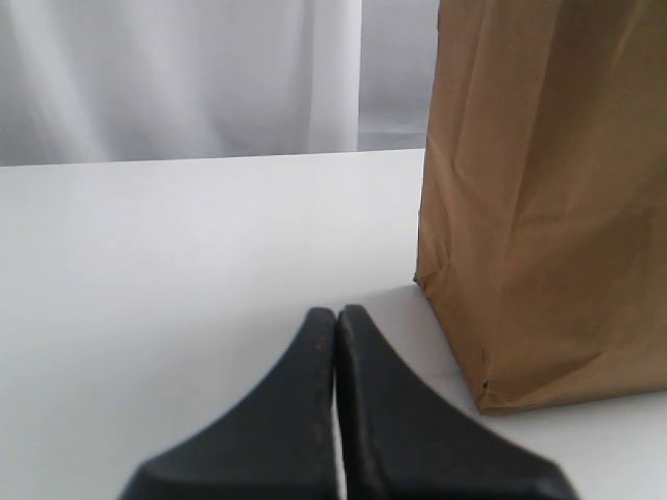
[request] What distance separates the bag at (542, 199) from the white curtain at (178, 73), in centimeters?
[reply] 52.6 centimeters
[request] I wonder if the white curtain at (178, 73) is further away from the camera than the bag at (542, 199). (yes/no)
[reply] yes
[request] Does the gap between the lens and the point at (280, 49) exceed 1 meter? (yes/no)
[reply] no
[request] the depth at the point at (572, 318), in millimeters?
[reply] 278 millimeters
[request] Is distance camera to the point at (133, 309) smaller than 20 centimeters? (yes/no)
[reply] no
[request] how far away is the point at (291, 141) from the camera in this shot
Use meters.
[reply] 0.702 meters
